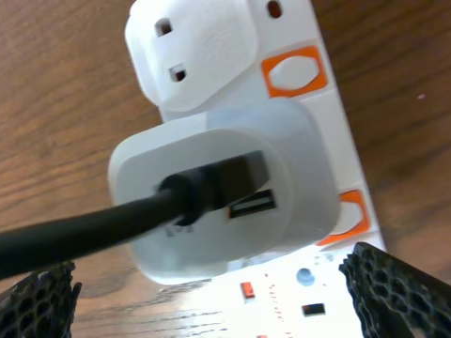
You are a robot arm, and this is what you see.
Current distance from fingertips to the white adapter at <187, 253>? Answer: 0.013m
